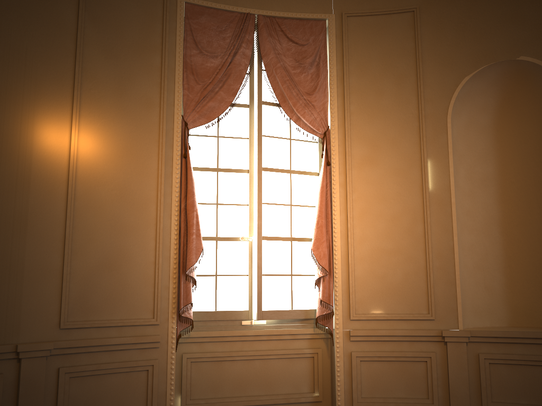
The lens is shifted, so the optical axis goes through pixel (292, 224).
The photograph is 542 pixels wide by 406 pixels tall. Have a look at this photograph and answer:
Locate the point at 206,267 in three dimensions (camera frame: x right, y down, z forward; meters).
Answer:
(-0.75, 0.37, 4.07)

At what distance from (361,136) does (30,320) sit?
2969 mm

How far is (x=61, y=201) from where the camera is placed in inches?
133

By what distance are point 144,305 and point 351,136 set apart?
2.26m

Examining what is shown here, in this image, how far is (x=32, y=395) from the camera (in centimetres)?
308

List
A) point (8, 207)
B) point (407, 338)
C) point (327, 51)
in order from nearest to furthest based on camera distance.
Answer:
point (8, 207), point (407, 338), point (327, 51)

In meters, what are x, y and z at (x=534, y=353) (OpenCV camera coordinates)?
(1.87, 1.00, 3.63)

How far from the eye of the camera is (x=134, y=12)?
3867 mm

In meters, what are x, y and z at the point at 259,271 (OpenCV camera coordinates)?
(-0.28, 0.40, 4.04)

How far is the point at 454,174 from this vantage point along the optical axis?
4.07m

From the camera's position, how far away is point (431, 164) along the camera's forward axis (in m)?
4.07

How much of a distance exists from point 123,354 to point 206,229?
4.03 feet

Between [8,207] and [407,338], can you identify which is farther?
[407,338]

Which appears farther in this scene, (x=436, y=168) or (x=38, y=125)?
(x=436, y=168)

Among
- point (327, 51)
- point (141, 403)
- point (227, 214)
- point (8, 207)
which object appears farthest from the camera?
point (327, 51)

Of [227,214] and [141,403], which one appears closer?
[141,403]

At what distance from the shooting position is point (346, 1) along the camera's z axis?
4390 millimetres

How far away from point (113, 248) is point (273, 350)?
5.25ft

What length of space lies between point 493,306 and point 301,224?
184 centimetres

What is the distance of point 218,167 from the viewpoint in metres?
4.22

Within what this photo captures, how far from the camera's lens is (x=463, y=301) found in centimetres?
396

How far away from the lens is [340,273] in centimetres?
403

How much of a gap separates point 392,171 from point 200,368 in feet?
7.75
